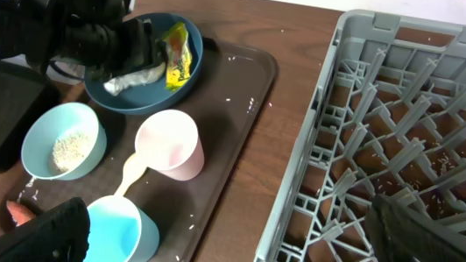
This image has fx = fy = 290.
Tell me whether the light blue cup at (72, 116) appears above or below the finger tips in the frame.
above
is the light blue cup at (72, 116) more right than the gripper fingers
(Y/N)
N
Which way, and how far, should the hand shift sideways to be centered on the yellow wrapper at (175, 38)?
left: 8.2 cm
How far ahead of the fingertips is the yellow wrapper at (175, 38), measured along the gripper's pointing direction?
approximately 41.8 cm
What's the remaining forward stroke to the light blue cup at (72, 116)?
approximately 33.2 cm
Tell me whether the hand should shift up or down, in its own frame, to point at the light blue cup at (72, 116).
down
